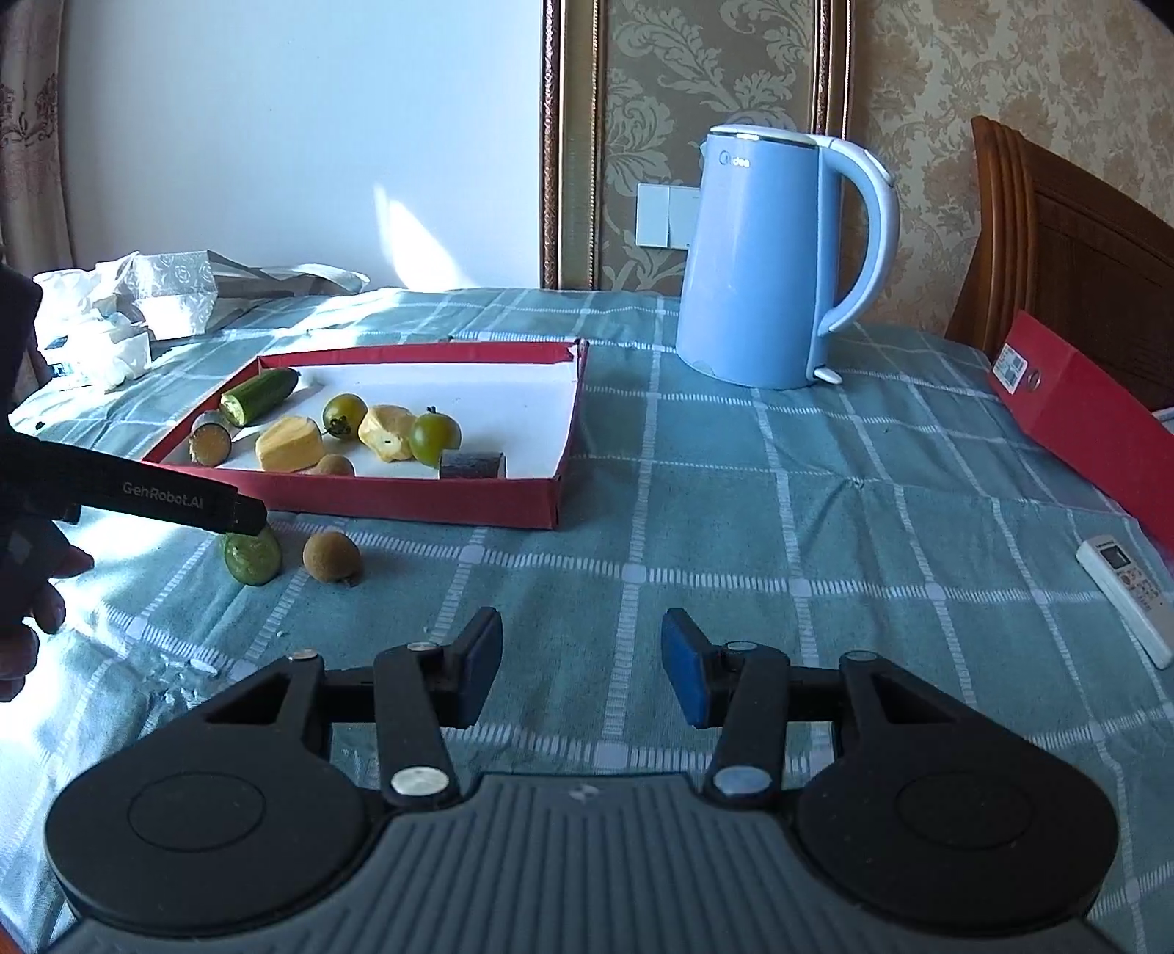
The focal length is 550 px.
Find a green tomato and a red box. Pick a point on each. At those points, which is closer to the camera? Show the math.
Green tomato: at (434, 432), depth ≈ 34.3 cm
Red box: at (536, 379), depth ≈ 45.0 cm
Comparison: 34.3 < 45.0
Closer: green tomato
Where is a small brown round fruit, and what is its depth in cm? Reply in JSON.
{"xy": [332, 558], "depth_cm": 26.4}
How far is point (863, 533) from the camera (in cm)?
31.1
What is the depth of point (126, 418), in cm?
43.1
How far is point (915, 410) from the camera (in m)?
0.45
